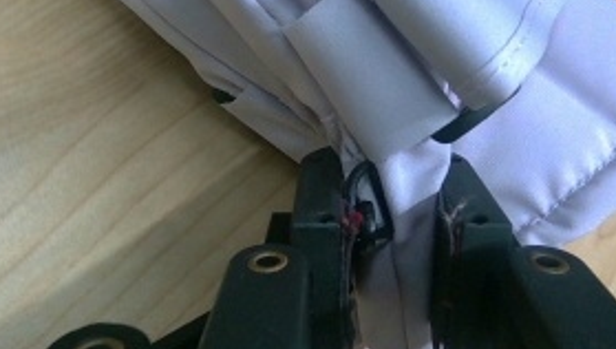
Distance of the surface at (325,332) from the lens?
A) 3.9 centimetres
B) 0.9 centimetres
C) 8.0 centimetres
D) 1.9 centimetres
C
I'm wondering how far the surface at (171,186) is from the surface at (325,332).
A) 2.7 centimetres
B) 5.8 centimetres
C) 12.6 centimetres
B
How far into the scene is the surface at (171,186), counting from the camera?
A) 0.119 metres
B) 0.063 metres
A
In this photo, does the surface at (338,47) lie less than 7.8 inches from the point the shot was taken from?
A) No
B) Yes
B
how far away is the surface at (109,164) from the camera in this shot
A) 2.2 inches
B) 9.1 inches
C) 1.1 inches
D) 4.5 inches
D
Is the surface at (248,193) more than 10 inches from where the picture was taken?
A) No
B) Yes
A
